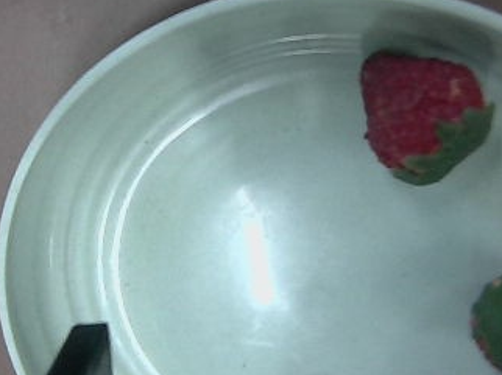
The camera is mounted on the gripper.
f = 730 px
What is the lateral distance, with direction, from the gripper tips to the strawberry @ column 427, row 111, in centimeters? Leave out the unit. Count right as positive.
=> +3.0
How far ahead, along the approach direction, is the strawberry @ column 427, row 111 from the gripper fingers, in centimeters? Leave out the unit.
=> 2.9
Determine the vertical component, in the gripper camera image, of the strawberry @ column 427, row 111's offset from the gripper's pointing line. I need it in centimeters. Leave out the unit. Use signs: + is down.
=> -5.0
